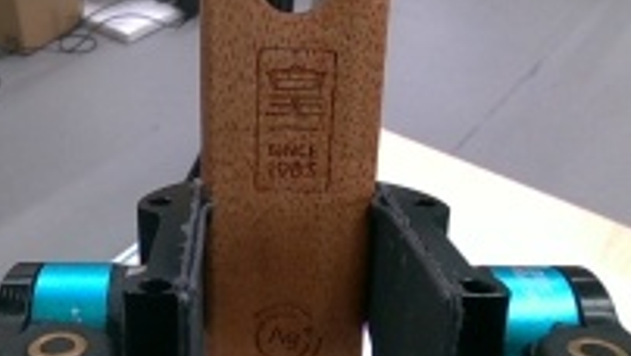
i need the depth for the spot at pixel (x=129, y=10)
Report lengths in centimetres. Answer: around 239.6 cm
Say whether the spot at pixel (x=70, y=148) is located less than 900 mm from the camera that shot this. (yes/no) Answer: no
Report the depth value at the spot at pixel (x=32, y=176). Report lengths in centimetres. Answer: around 164.9 cm
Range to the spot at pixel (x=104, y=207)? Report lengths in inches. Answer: around 62.4 in
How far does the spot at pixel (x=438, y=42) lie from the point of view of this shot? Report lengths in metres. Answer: around 2.496 m
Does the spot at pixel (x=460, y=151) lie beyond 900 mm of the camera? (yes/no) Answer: yes
